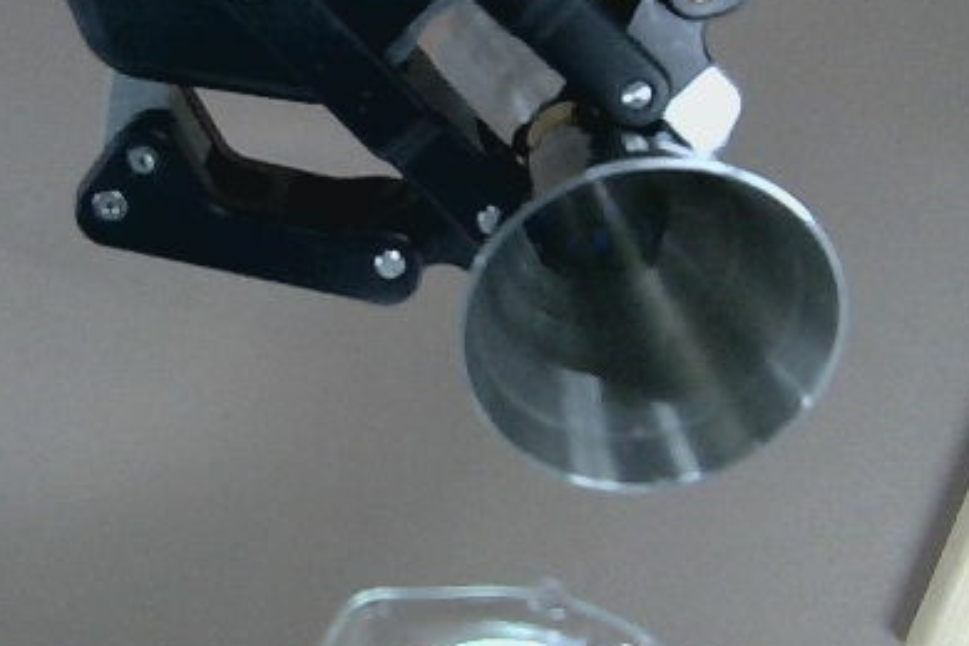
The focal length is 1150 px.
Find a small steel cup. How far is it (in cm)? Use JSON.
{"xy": [654, 321], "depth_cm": 17.8}
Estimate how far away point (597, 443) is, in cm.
16.6
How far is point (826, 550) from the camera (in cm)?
42.4
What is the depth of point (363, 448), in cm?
44.6
